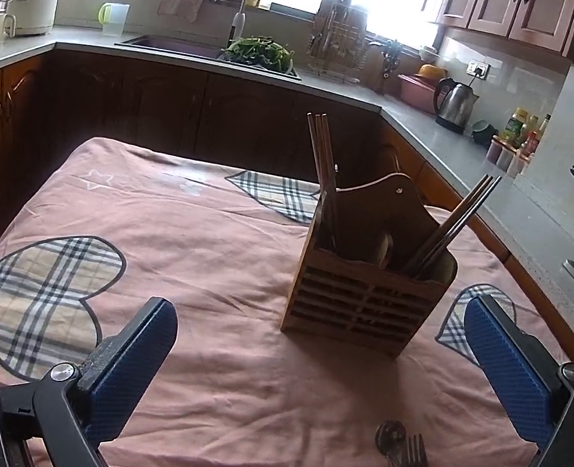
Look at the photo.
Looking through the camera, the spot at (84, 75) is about 45.7 in away.
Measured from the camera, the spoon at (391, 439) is 10.8 in away.
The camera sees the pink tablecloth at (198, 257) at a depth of 17.0 in.
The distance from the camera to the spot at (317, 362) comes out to 13.7 in.
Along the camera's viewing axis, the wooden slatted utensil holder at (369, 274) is 12.6 in out.
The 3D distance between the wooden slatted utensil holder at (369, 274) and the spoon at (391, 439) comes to 6.4 in.
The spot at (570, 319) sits 17.5 in from the camera.
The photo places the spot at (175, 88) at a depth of 49.1 in.
